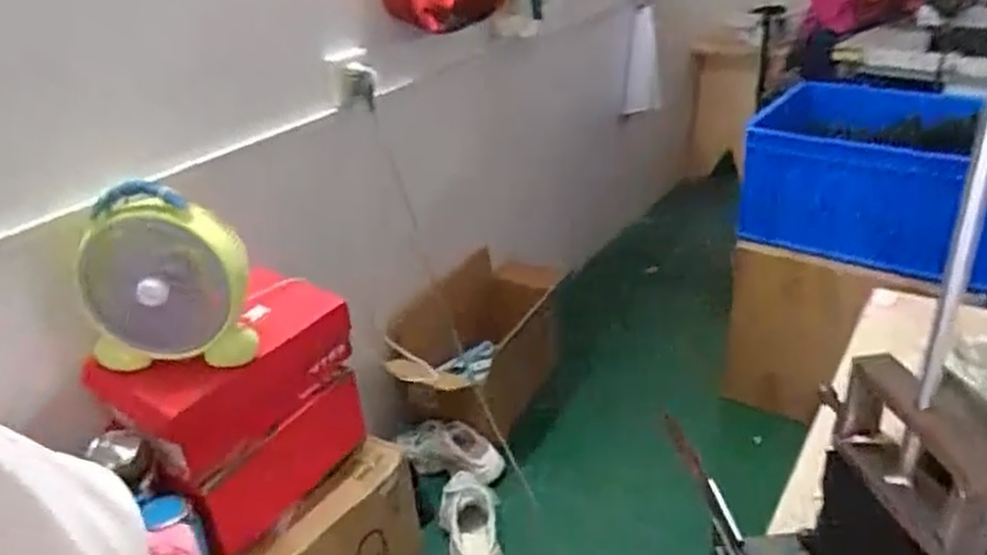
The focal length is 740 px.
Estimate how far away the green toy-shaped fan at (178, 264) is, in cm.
100.8
